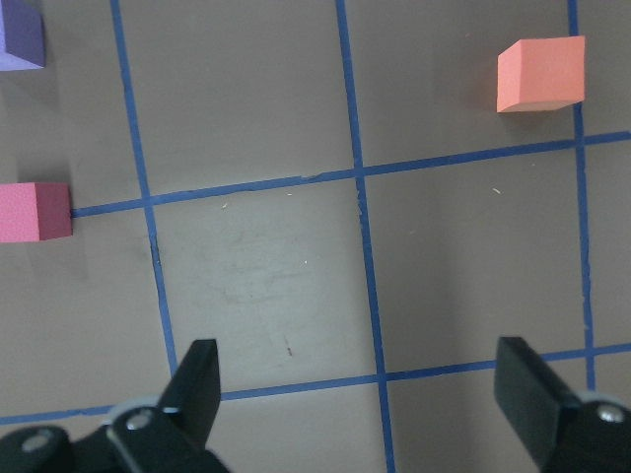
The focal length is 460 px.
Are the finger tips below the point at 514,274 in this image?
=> Yes.
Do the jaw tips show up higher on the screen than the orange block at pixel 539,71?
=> No.
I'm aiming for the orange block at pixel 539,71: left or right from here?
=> Right.
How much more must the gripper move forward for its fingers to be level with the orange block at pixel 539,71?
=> Approx. 30.8 centimetres.
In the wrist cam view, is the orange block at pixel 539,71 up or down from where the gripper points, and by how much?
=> Up: 13.2 centimetres.
